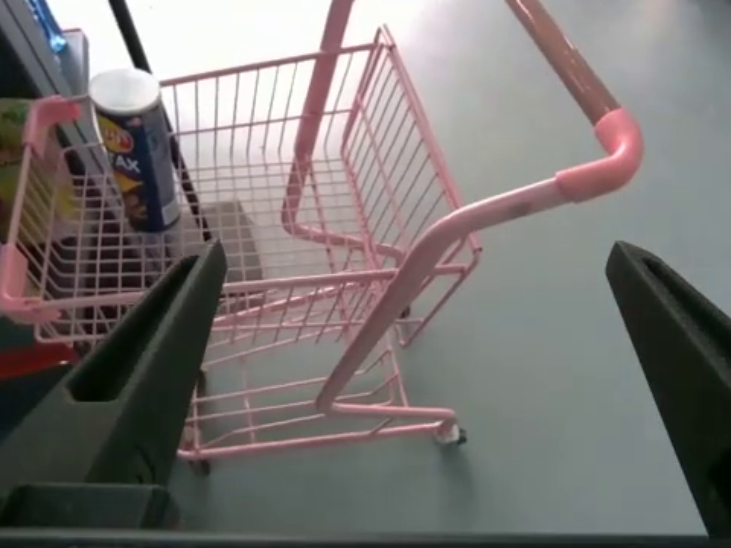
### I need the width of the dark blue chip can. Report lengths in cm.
6.5 cm wide.

